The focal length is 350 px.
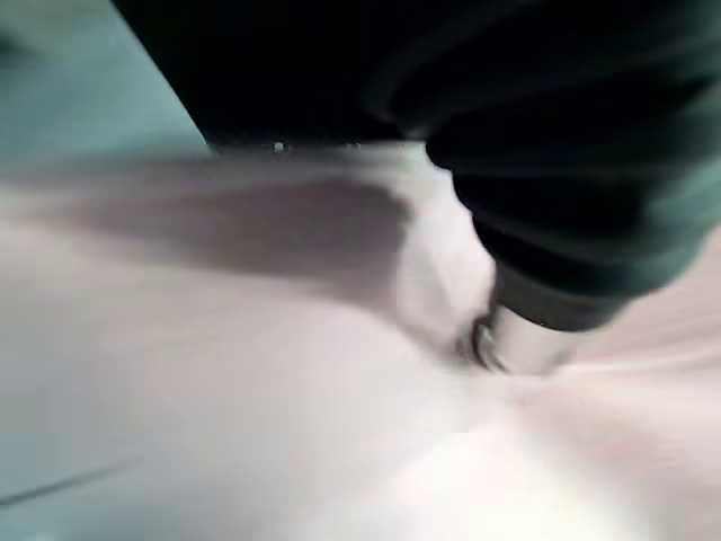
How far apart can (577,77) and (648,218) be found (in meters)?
0.033

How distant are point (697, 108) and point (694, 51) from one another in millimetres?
11

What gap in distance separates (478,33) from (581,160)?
24 mm

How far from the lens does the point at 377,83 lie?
0.257 ft

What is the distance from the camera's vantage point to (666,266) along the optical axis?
9.0 centimetres

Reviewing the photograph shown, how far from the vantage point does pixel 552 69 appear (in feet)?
0.158

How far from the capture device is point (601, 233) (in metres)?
0.063

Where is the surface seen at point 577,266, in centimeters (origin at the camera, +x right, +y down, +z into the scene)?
(4.4, -0.5, 7.5)

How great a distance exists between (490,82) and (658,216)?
4.1 centimetres

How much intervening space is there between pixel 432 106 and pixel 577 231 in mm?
35

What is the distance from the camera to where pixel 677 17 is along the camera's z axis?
39mm

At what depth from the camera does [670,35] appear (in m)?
0.039

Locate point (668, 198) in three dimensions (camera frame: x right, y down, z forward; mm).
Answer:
(50, -15, 59)

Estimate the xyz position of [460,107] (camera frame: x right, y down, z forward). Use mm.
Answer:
(16, -32, 61)

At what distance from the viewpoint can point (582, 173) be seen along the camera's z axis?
0.055 meters

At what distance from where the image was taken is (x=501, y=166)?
0.062 metres

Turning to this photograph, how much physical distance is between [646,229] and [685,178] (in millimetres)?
13

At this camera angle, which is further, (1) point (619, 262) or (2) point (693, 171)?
(1) point (619, 262)

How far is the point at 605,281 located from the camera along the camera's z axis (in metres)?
0.076
